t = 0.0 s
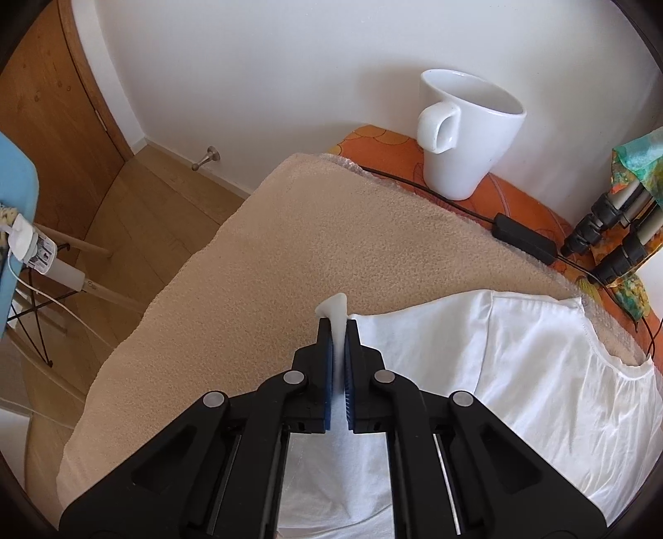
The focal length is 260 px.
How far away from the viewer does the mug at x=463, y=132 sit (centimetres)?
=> I'd estimate 13.6 centimetres.
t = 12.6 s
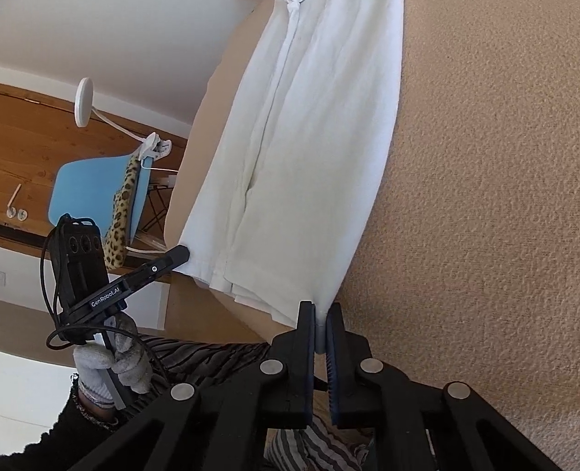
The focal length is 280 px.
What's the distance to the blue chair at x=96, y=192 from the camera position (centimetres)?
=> Close to 93.6 centimetres.
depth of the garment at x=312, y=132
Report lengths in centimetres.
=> Roughly 17.2 centimetres from the viewpoint.
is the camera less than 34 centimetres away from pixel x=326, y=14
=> yes
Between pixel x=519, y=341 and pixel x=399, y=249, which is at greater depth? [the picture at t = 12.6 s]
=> Pixel x=399, y=249 is the farther one.
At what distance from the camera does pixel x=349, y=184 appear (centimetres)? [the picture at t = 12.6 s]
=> I'd estimate 14.0 centimetres.
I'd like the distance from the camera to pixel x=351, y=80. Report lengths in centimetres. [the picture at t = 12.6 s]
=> It's roughly 15.2 centimetres from the lens.
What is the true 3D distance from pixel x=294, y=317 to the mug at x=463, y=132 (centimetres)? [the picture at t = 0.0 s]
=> roughly 16.0 centimetres
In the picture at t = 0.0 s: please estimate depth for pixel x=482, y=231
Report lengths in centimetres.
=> 17.8 centimetres or so.
